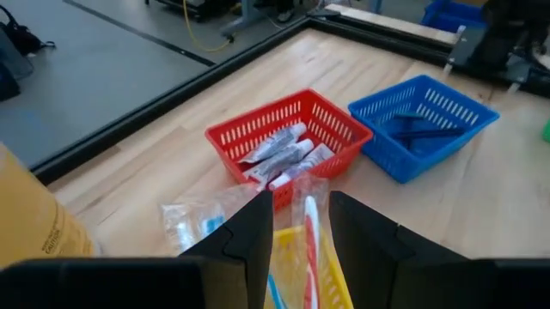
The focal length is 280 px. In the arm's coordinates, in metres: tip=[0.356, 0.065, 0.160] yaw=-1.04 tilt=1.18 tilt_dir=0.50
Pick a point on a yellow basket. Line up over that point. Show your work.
Yellow basket: pixel (285, 257)
Spot straight below the gripper: below the image
Offset right in the image ≈ 0.002 m
Offset up in the image ≈ 0.036 m
Image right, in the arm's axes = (cos(yaw), sin(yaw)) = (cos(-1.04), sin(-1.04)) = (0.506, -0.862)
Image up, in the arm's axes = (-sin(yaw), cos(yaw)) = (0.862, 0.506)
Move = offset right · image right + offset up · image up = 0.002 · (0.506, -0.862) + 0.036 · (0.862, 0.506) = (0.032, 0.016) m
New position = tip + move = (0.356, 0.065) + (0.032, 0.016) = (0.388, 0.081) m
Distance to move = √(0.032² + 0.016²) = 0.036 m
Lined up to begin with (within 0.02 m)? 0.036 ≥ 0.02, so no
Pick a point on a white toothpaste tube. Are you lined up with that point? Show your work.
White toothpaste tube: pixel (285, 136)
Spot straight below the gripper: below the image
Offset right in the image ≈ 0.008 m
Offset up in the image ≈ 0.201 m
Image right, in the arm's axes = (cos(yaw), sin(yaw)) = (cos(-1.04), sin(-1.04)) = (0.506, -0.862)
Image up, in the arm's axes = (-sin(yaw), cos(yaw)) = (0.862, 0.506)
Move = offset right · image right + offset up · image up = 0.008 · (0.506, -0.862) + 0.201 · (0.862, 0.506) = (0.177, 0.095) m
New position = tip + move = (0.356, 0.065) + (0.177, 0.095) = (0.533, 0.160) m
Distance to move = √(0.177² + 0.095²) = 0.201 m
Lined up (within 0.02 m)? 0.201 ≥ 0.02, so no
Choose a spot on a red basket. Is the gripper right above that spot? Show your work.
Red basket: pixel (335, 130)
Spot straight below the gripper: below the image
Offset right in the image ≈ 0.066 m
Offset up in the image ≈ 0.202 m
Image right, in the arm's axes = (cos(yaw), sin(yaw)) = (cos(-1.04), sin(-1.04)) = (0.506, -0.862)
Image up, in the arm's axes = (-sin(yaw), cos(yaw)) = (0.862, 0.506)
Move = offset right · image right + offset up · image up = 0.066 · (0.506, -0.862) + 0.202 · (0.862, 0.506) = (0.208, 0.045) m
New position = tip + move = (0.356, 0.065) + (0.208, 0.045) = (0.564, 0.110) m
Distance to move = √(0.208² + 0.045²) = 0.213 m
Lined up (within 0.02 m)? 0.213 ≥ 0.02, so no
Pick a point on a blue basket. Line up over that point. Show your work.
Blue basket: pixel (421, 97)
Spot straight below the gripper: below the image
Offset right in the image ≈ 0.203 m
Offset up in the image ≈ 0.280 m
Image right, in the arm's axes = (cos(yaw), sin(yaw)) = (cos(-1.04), sin(-1.04)) = (0.506, -0.862)
Image up, in the arm's axes = (-sin(yaw), cos(yaw)) = (0.862, 0.506)
Move = offset right · image right + offset up · image up = 0.203 · (0.506, -0.862) + 0.280 · (0.862, 0.506) = (0.344, -0.033) m
New position = tip + move = (0.356, 0.065) + (0.344, -0.033) = (0.700, 0.032) m
Distance to move = √(0.344² + (-0.033)²) = 0.346 m
Lined up to begin with (within 0.02 m)? 0.346 ≥ 0.02, so no
